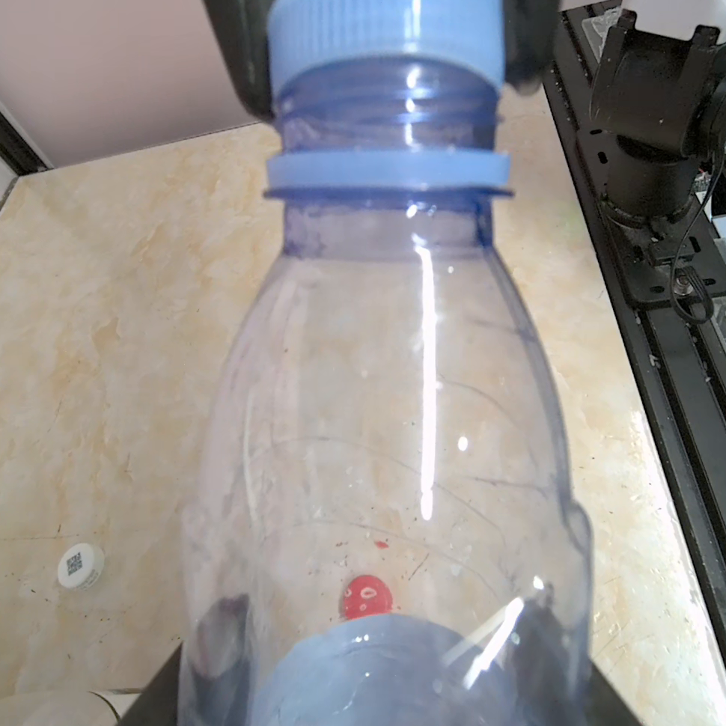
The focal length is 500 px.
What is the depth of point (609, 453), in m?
0.33
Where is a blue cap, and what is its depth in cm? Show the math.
Location: (413, 4)
Edge pixels: (268, 29), (502, 20)
Size in the image = √((502 − 268)² + (29 − 20)²) = 234 px
Actual size ≈ 2.8 cm
Depth = focal length × actual size ÷ size in the image = 500 × 2.8 ÷ 234 = 6.0 cm
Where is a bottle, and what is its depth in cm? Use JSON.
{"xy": [388, 531], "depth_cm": 5.8}
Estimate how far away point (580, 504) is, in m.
0.32
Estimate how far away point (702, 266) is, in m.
0.38
